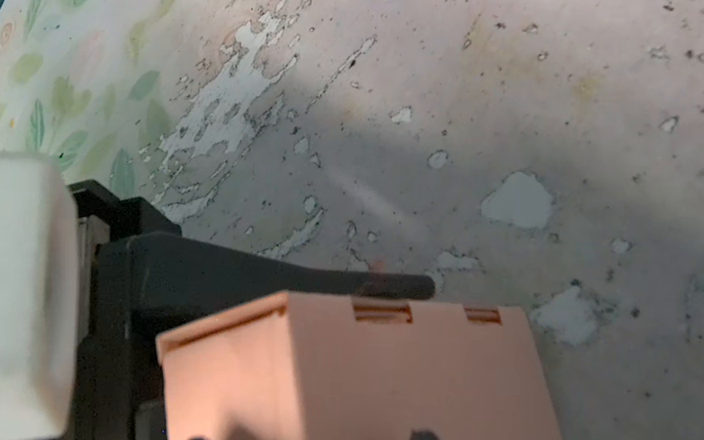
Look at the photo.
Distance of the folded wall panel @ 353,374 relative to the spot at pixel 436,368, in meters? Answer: About 0.029 m.
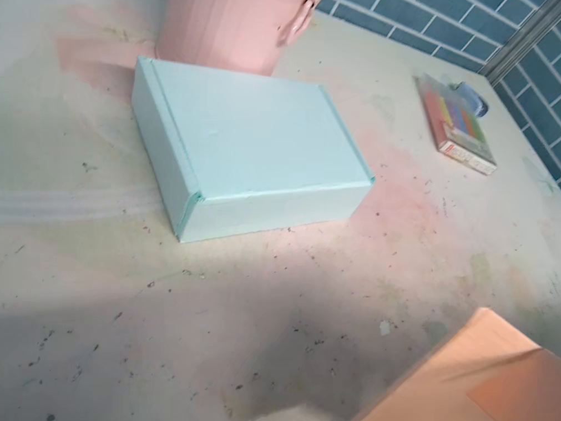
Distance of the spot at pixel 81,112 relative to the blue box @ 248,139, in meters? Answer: About 0.109 m.
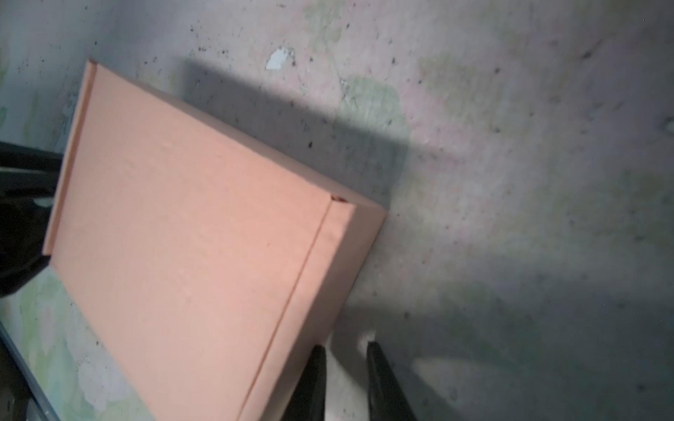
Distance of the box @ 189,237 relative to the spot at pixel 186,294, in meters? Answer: About 0.019 m.
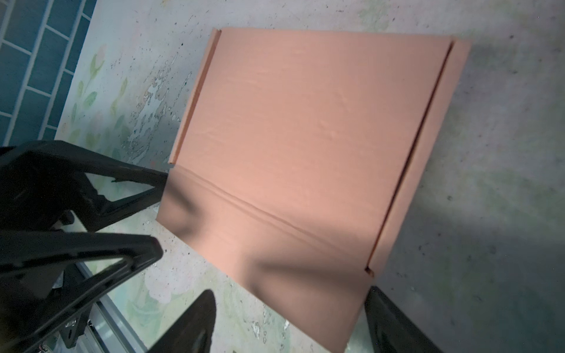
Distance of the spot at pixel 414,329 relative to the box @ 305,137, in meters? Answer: About 0.087 m.
